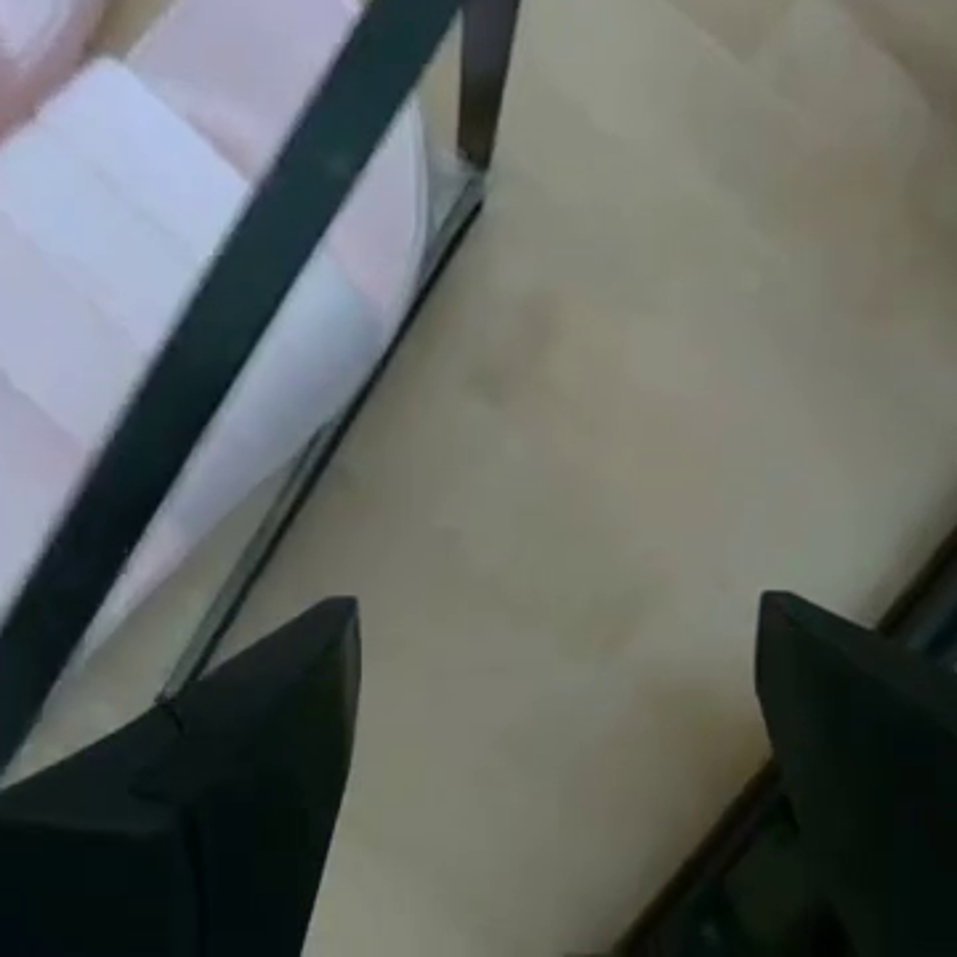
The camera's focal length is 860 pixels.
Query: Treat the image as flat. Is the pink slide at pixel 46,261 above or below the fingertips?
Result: above
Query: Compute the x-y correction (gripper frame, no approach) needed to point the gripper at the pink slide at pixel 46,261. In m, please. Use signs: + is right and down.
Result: [-0.104, -0.036]
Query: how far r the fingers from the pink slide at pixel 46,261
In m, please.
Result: 0.146
